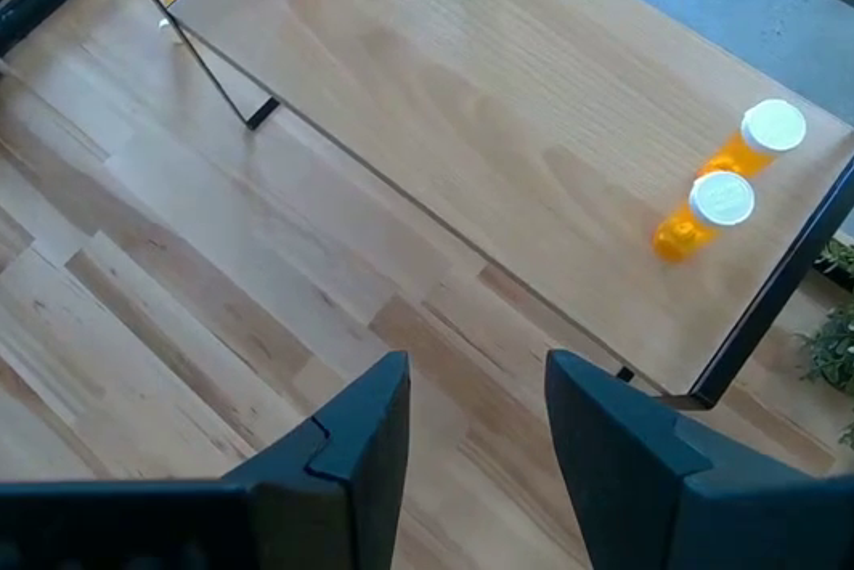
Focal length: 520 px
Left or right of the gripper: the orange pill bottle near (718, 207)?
Right

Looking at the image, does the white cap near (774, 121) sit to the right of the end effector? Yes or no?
Yes

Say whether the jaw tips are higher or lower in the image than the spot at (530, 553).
Higher

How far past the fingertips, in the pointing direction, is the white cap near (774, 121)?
16.0 centimetres

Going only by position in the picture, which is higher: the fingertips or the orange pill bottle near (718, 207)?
The orange pill bottle near (718, 207)

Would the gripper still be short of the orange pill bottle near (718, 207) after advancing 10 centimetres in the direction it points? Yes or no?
Yes

